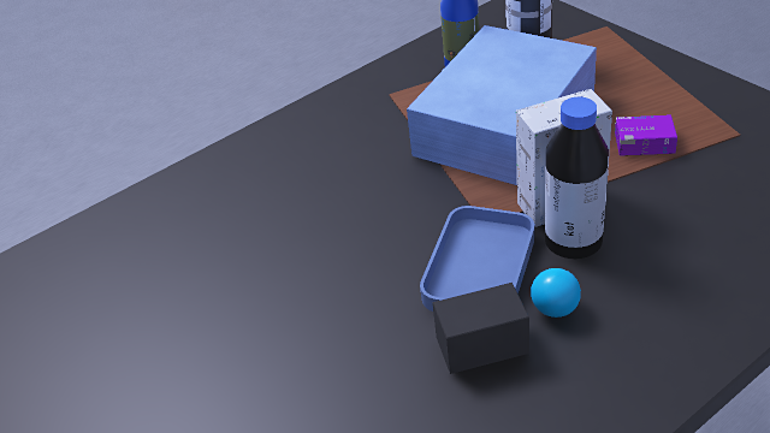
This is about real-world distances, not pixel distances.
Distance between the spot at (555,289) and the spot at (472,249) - 0.120 m
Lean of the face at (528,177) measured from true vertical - 0°
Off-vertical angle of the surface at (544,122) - 90°
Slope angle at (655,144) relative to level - 89°
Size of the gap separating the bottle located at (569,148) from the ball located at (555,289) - 0.044 m
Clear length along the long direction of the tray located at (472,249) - 0.122 m
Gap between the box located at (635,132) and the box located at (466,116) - 0.047 m
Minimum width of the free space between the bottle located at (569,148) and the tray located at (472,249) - 0.010 m
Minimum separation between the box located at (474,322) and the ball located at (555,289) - 0.018 m
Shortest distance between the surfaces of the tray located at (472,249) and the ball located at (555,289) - 0.015 m
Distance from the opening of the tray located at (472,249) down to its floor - 0.015 m
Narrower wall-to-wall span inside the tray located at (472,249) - 0.079 m
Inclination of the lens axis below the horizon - 41°
